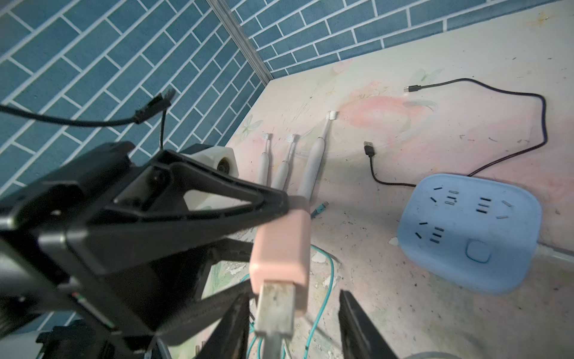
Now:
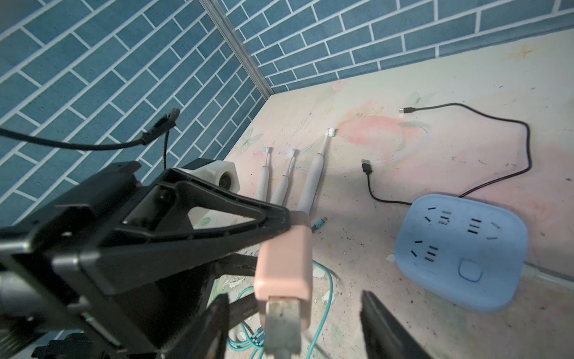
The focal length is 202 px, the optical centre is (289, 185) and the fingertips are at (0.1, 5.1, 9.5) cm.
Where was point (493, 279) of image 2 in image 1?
[503, 259]
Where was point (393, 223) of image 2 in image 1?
[396, 205]
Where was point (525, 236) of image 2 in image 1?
[539, 214]
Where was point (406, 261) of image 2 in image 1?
[410, 244]
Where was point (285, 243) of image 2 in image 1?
[282, 227]
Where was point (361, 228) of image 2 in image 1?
[364, 212]
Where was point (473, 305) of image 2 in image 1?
[480, 287]
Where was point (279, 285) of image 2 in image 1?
[274, 269]
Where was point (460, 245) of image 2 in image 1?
[468, 225]
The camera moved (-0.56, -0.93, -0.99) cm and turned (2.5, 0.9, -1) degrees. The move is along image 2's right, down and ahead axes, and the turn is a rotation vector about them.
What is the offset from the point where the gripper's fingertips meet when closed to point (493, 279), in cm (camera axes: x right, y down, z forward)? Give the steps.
Match in image 1: (503, 259)
Lens distortion: small
Corrected for the turn = (503, 259) rotated by (-2.5, -0.9, 1) degrees = (499, 272)
Shift in y = 272 - 279 = -7 px, too small to triangulate
Depth by eye ≈ 17.6 cm
Right of the camera ≈ 17.9 cm
Down from the camera ≈ 7.6 cm
From the fingertips = (right, down, depth) - fingertips = (17.9, 7.6, 17.6) - (0.1, 5.1, 9.5) = (17.8, 2.5, 8.1) cm
Between the fingers? no
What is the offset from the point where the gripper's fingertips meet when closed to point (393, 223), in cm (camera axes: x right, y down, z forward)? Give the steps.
Match in image 1: (396, 205)
Lens distortion: small
Corrected for the turn = (396, 205) rotated by (-2.5, -0.9, 1) degrees = (392, 216)
Shift in y = 216 - 223 = -7 px, too small to triangulate
Depth by eye ≈ 27.8 cm
Right of the camera ≈ 14.3 cm
Down from the camera ≈ 4.7 cm
From the fingertips = (right, down, depth) - fingertips = (14.3, 4.7, 27.8) - (0.1, 5.1, 9.5) = (14.2, -0.4, 18.3) cm
Between the fingers? no
